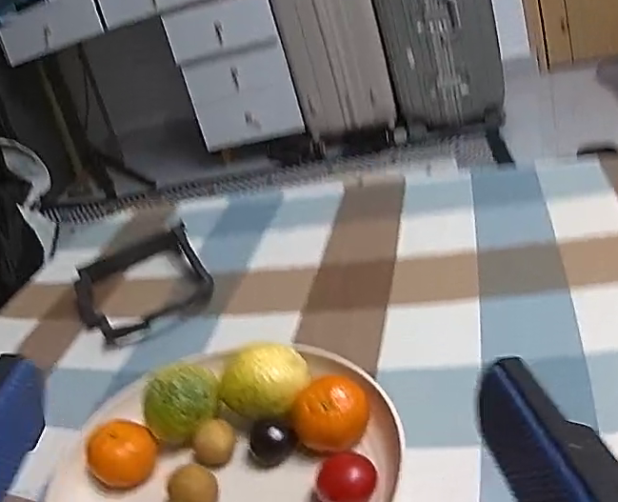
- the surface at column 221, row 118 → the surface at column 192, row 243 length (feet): 5.4
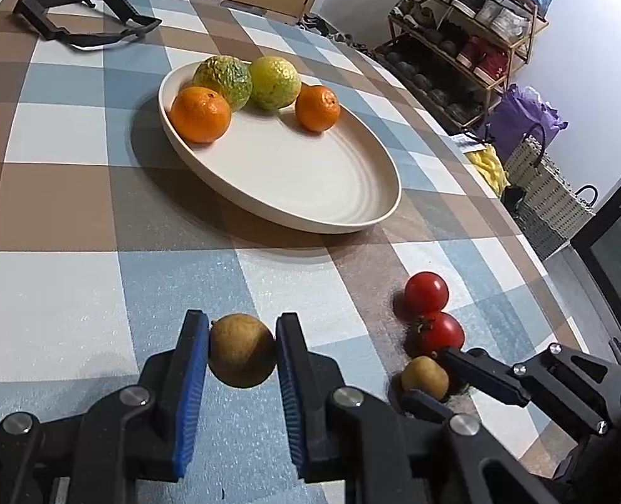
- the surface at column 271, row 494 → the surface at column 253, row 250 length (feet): 0.5
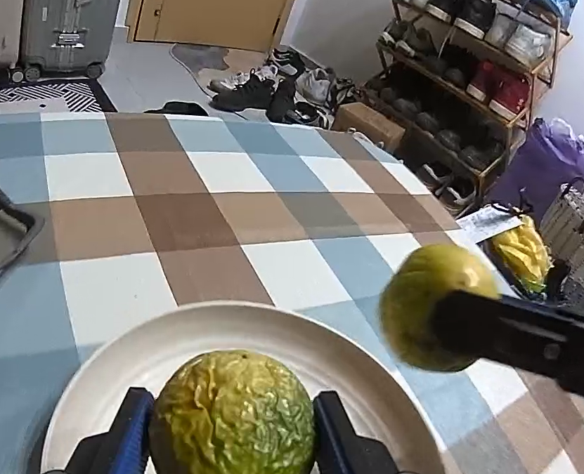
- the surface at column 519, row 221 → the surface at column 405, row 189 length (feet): 1.8
